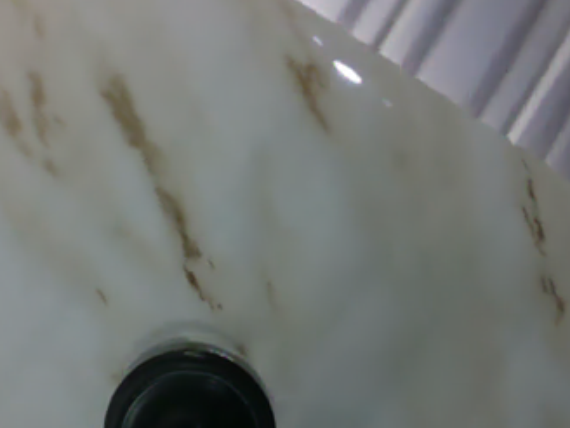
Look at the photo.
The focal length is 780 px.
> Compared with the point at column 341, row 11, is the point at column 200, row 392 farther from the camera?
no
> Which is further into the scene, the point at column 497, row 314 or the point at column 209, row 373? Use a full sentence.
Between the point at column 497, row 314 and the point at column 209, row 373, the object deeper in the scene is the point at column 497, row 314.
> How much is the distance from the point at column 209, row 373 to the point at column 200, row 392? Use a full sentence.
distance from the point at column 209, row 373 to the point at column 200, row 392 is roughly 0.7 centimetres
> Is the point at column 278, row 329 at less than 27 centimetres from the camera?
no
